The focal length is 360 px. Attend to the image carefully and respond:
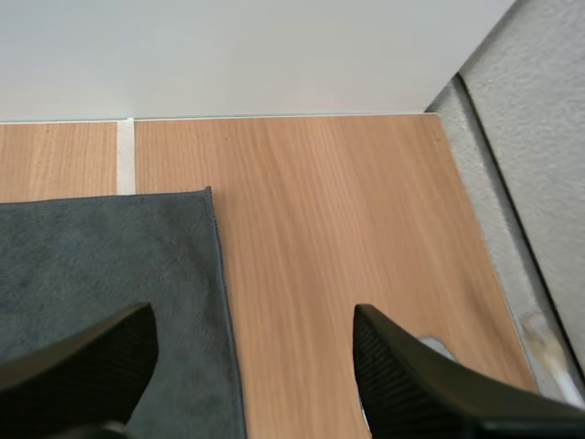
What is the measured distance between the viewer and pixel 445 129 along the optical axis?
12.71 inches

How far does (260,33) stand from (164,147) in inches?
4.24

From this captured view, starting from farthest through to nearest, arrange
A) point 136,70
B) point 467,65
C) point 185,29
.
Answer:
1. point 467,65
2. point 136,70
3. point 185,29

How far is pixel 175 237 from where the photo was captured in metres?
0.241

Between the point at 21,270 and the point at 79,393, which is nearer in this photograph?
the point at 79,393

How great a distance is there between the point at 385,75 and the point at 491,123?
3.74 inches

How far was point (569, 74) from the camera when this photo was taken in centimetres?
21.8

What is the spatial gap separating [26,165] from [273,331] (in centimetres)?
20.1

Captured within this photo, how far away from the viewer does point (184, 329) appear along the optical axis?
222 millimetres

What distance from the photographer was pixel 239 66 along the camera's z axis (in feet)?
0.771

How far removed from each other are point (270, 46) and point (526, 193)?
0.211 metres

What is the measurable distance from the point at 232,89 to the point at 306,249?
0.127m

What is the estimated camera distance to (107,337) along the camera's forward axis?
0.087 m

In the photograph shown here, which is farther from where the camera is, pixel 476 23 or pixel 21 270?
pixel 476 23

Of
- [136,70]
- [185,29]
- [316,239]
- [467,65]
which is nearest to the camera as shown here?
[185,29]

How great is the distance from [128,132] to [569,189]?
1.012 ft

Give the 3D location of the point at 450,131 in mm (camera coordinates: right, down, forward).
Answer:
(139, -82, 319)

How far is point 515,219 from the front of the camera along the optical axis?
273 millimetres

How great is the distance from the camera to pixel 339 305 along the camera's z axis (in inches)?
9.77

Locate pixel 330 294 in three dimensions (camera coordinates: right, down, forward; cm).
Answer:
(2.4, 5.1, 24.9)

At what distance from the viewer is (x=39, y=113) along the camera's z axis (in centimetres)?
24.1

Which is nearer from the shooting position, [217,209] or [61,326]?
[61,326]

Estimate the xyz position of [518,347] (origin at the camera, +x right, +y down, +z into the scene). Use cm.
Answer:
(16.7, 9.5, 26.3)
